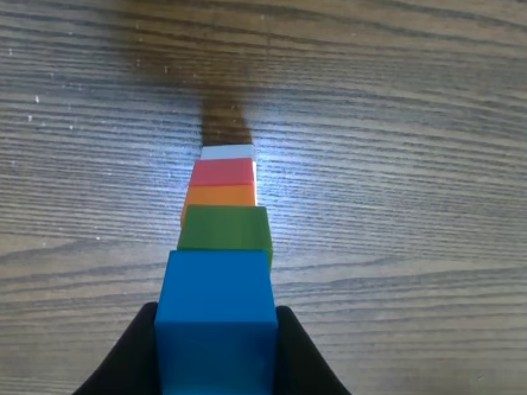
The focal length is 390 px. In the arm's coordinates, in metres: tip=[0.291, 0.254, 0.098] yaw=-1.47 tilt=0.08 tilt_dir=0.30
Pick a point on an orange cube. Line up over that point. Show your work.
Orange cube: at (221, 195)
Going straight down, the gripper lands at: (221, 327)
Error right in the image ≈ -0.002 m
Error up in the image ≈ 0.015 m
Image right, in the arm's axes = (cos(yaw), sin(yaw)) = (cos(-1.47), sin(-1.47)) = (0.101, -0.995)
Image up, in the arm's axes = (-sin(yaw), cos(yaw)) = (0.995, 0.101)
Move = error right * image right + error up * image up = -0.002 * (0.101, -0.995) + 0.015 * (0.995, 0.101) = (0.015, 0.004) m
Target = tip + move = (0.291, 0.254) + (0.015, 0.004) = (0.306, 0.258) m
Distance to move = sqrt(0.015^2 + 0.004^2) = 0.016 m
Lined up to begin with (within 0.02 m)? 0.016 < 0.02, so yes
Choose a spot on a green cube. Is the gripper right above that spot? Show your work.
Green cube: at (224, 233)
Going straight down, the gripper lands at: (221, 327)
Error right in the image ≈ 0.000 m
Error up in the image ≈ 0.016 m
Image right, in the arm's axes = (cos(yaw), sin(yaw)) = (cos(-1.47), sin(-1.47)) = (0.101, -0.995)
Image up, in the arm's axes = (-sin(yaw), cos(yaw)) = (0.995, 0.101)
Move = error right * image right + error up * image up = 0.000 * (0.101, -0.995) + 0.016 * (0.995, 0.101) = (0.016, 0.002) m
Target = tip + move = (0.291, 0.254) + (0.016, 0.002) = (0.307, 0.256) m
Distance to move = sqrt(0.016^2 + 0.002^2) = 0.016 m
Lined up (within 0.02 m)? 0.016 < 0.02, so yes
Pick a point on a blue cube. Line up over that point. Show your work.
Blue cube: at (216, 305)
Going straight down, the gripper lands at: (221, 327)
Error right in the image ≈ -0.002 m
Error up in the image ≈ 0.014 m
Image right, in the arm's axes = (cos(yaw), sin(yaw)) = (cos(-1.47), sin(-1.47)) = (0.101, -0.995)
Image up, in the arm's axes = (-sin(yaw), cos(yaw)) = (0.995, 0.101)
Move = error right * image right + error up * image up = -0.002 * (0.101, -0.995) + 0.014 * (0.995, 0.101) = (0.014, 0.003) m
Target = tip + move = (0.291, 0.254) + (0.014, 0.003) = (0.305, 0.257) m
Distance to move = sqrt(0.014^2 + 0.003^2) = 0.014 m
Lined up to begin with (within 0.02 m)? 0.014 < 0.02, so yes
